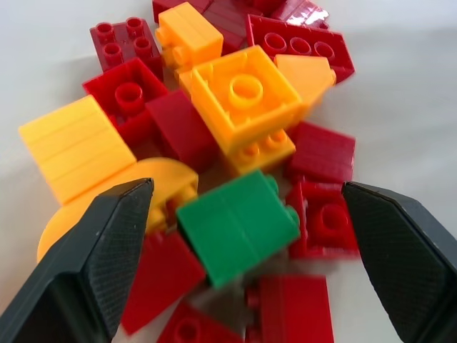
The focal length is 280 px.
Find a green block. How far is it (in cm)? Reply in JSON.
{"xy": [238, 223], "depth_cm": 10.6}
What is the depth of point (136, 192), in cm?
8.4
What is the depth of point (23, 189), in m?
0.128
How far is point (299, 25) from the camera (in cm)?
16.4
